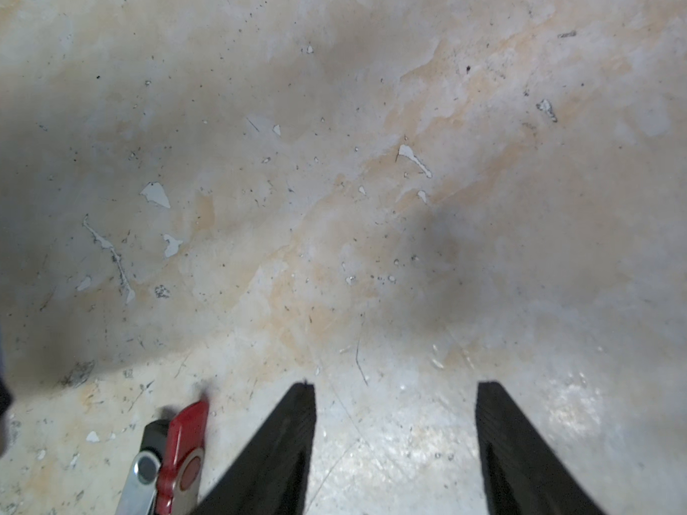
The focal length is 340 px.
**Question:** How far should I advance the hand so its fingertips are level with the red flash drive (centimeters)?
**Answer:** About 2.2 centimetres, forward only.

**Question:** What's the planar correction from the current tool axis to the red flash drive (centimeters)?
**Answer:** Translate 9.1 centimetres left and 8.2 centimetres down.

